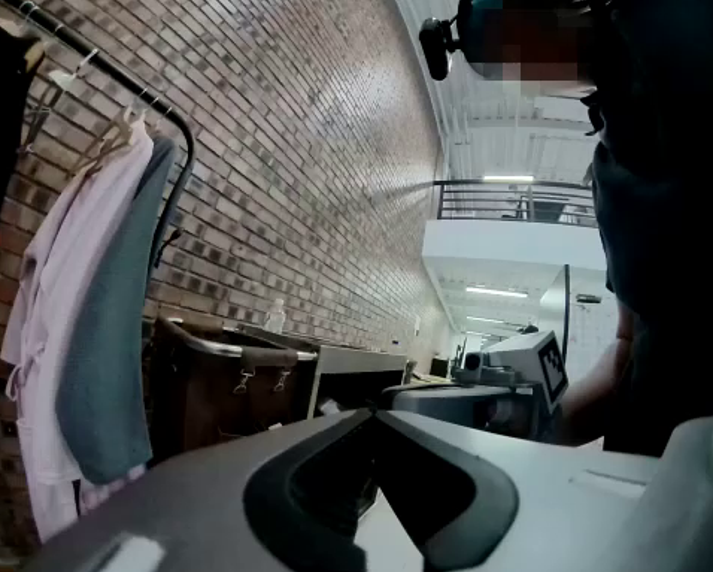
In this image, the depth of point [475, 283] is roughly three hundred seventy-two centimetres.
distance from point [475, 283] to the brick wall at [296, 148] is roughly three hundred sixty-seven centimetres
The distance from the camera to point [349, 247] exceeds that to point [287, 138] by fifty-seven centimetres.
